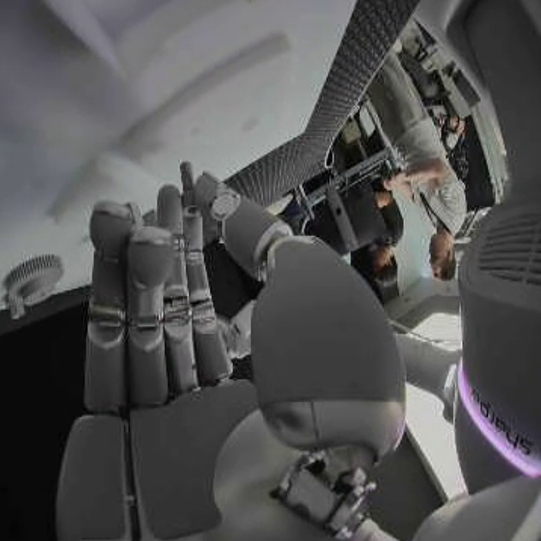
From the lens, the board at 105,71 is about 0.046 m away.
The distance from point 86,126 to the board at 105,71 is 0.027 m.
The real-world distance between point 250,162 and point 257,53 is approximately 0.158 m.
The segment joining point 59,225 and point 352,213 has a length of 1.350 m.
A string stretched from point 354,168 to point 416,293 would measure 2.700 m.
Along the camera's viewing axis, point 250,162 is 0.244 m out.
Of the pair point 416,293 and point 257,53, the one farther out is point 416,293.
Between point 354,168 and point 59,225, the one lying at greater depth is point 354,168.
